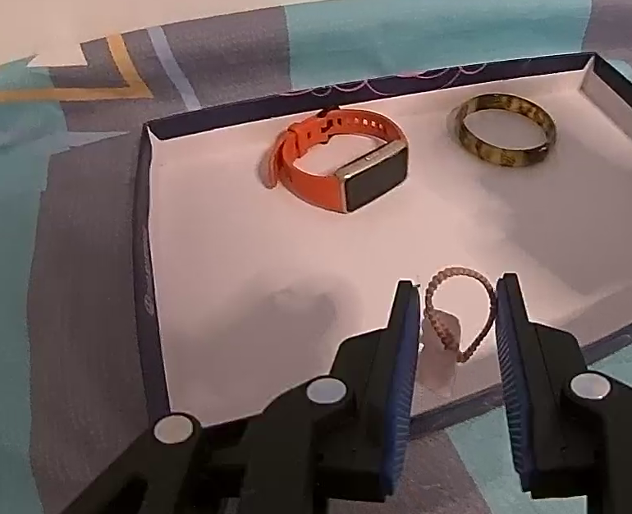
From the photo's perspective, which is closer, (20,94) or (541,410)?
(541,410)

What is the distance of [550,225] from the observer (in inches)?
9.24

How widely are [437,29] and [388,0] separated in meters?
0.04

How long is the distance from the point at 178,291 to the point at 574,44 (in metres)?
0.36

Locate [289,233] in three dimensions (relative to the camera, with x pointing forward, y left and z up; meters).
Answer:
(0.244, 0.013, 0.011)

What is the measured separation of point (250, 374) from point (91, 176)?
0.519 ft

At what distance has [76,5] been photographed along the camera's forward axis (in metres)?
0.28

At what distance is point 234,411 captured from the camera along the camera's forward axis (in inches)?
7.49

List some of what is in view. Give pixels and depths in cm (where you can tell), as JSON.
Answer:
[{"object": "pink beaded bracelet", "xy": [460, 319]}, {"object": "white tray", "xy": [614, 266], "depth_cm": 21.5}]

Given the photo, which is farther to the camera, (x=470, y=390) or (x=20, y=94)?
(x=20, y=94)

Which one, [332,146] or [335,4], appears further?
[335,4]

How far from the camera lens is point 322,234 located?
24.2cm

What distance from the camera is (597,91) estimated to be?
294mm

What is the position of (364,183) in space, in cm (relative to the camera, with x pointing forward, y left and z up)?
(24.1, -2.3, 3.5)

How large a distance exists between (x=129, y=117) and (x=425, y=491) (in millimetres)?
295

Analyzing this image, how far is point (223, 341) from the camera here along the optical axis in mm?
210

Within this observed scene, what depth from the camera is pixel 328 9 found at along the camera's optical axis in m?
0.32

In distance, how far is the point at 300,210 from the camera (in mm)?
252
